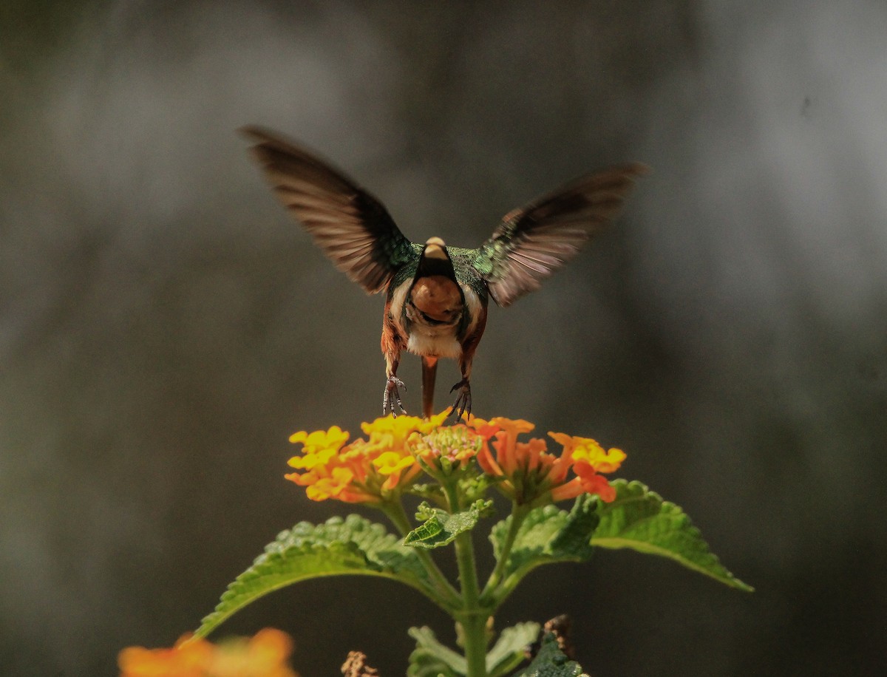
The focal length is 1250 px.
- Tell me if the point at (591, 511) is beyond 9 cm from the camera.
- yes
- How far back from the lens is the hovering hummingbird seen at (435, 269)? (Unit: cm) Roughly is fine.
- 18 cm
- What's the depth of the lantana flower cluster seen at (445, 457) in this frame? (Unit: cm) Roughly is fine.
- 18 cm
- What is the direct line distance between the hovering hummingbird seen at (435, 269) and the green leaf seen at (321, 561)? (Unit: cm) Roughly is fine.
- 5 cm
